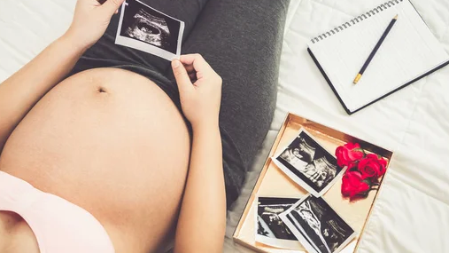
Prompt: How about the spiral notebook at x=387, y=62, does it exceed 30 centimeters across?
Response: No.

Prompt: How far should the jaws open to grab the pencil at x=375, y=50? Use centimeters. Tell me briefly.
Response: Measured across, the pencil at x=375, y=50 comes to 0.6 centimeters.

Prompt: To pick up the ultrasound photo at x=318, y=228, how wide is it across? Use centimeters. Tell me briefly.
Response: The breadth of the ultrasound photo at x=318, y=228 is about 8.3 centimeters.

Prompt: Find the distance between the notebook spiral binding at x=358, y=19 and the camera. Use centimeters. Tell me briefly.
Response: Measured from the camera, the notebook spiral binding at x=358, y=19 is 139.7 centimeters away.

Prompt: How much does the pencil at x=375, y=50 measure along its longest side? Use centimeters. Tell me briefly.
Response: The maximum extent of the pencil at x=375, y=50 is roughly 16.0 centimeters.

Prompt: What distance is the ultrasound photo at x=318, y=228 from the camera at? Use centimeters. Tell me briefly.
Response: Looking through the camera, the ultrasound photo at x=318, y=228 is about 120.0 centimeters away.

